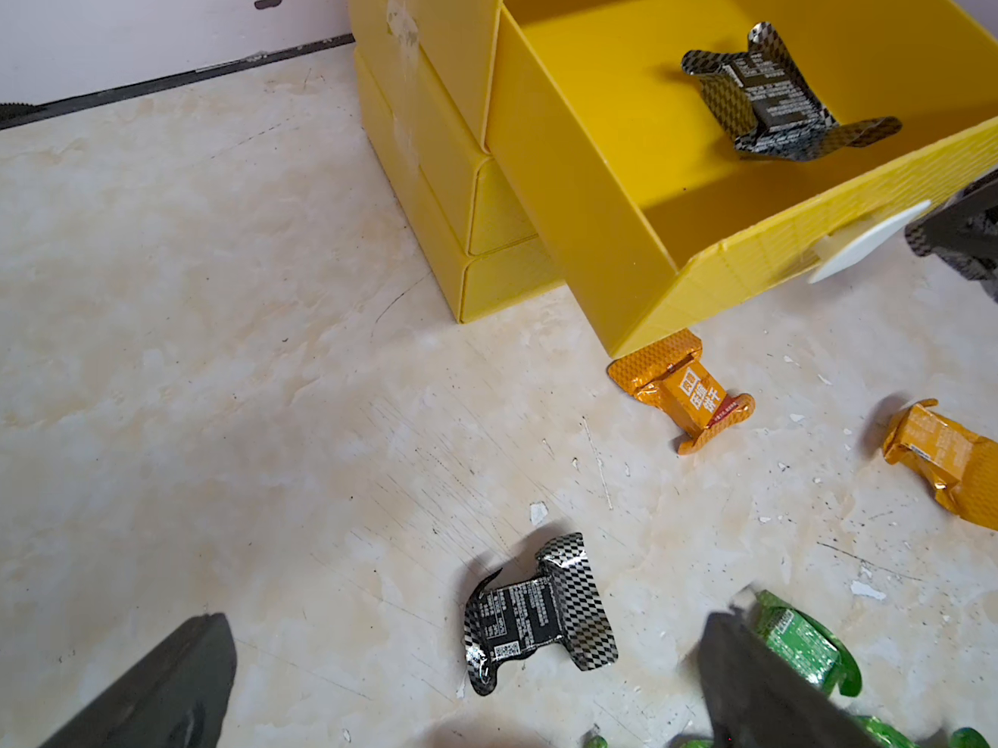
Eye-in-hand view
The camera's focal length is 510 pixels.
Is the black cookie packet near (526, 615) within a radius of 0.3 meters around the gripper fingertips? yes
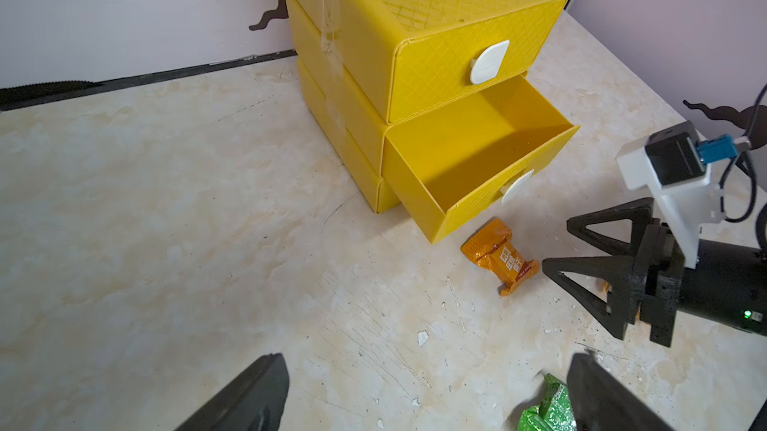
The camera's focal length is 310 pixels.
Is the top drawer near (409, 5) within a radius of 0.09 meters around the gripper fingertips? no
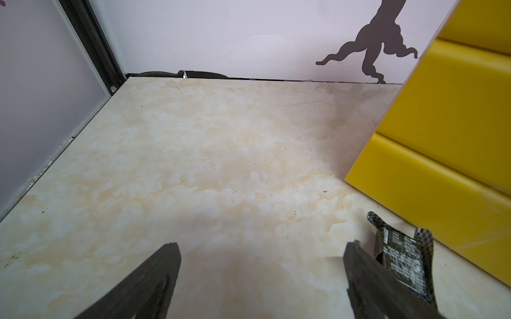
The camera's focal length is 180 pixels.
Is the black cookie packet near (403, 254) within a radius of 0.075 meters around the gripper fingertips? no
